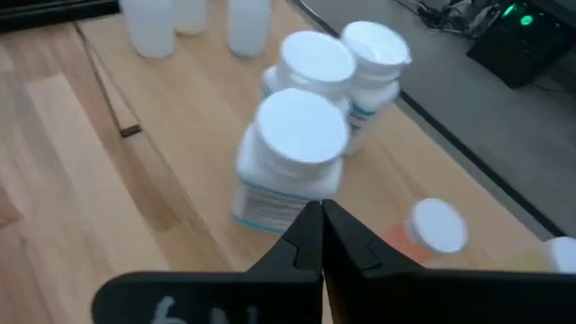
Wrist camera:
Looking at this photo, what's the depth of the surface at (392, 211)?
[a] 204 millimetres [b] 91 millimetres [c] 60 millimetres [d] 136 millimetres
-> a
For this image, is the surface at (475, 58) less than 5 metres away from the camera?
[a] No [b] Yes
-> b
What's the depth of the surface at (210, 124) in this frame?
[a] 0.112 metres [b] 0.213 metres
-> b
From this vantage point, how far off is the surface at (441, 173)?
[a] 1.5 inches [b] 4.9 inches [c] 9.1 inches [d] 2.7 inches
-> c
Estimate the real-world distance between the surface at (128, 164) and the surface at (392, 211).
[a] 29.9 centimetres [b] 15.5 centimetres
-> a
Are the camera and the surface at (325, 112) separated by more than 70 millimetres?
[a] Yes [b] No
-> a
